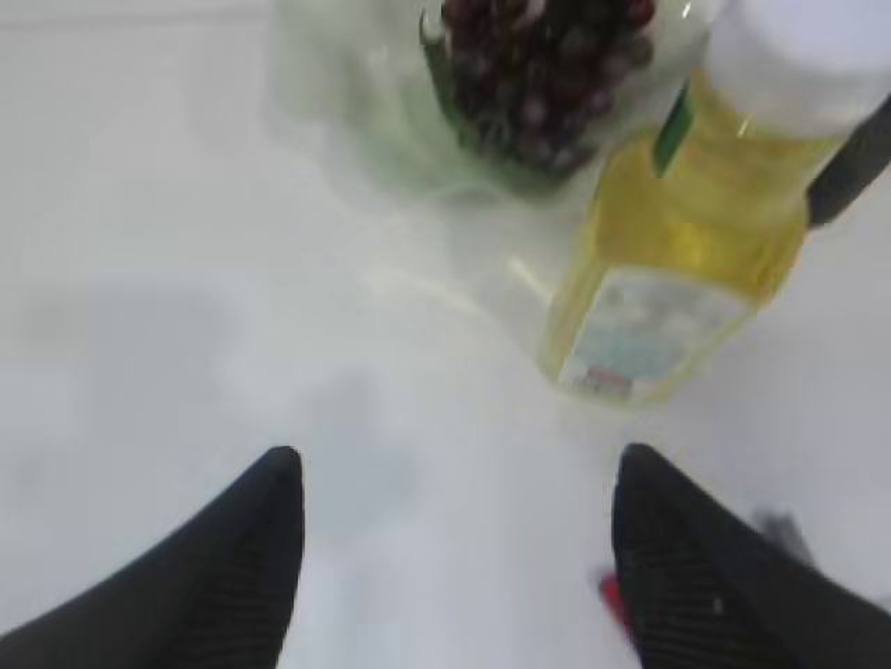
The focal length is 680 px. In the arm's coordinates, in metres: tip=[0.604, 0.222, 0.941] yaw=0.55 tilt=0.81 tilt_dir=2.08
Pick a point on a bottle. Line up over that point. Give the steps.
Bottle: pixel (681, 236)
Going straight down, the gripper lands at: (431, 574)
Gap right in the picture ≈ 0.066 m
Gap up in the picture ≈ 0.081 m
Picture right, in the arm's axes = (cos(yaw), sin(yaw)) = (cos(0.55), sin(0.55)) = (0.853, 0.523)
Picture up, in the arm's axes = (-sin(yaw), cos(yaw)) = (-0.523, 0.853)
Move = gap right × picture right + gap up × picture up = 0.066 × (0.853, 0.523) + 0.081 × (-0.523, 0.853) = (0.014, 0.104) m
Target = tip + move = (0.604, 0.222) + (0.014, 0.104) = (0.618, 0.326) m
Length of the move = √(0.014² + 0.104²) = 0.105 m
Lined up before the move (within 0.02 m)? 0.105 ≥ 0.02, so no
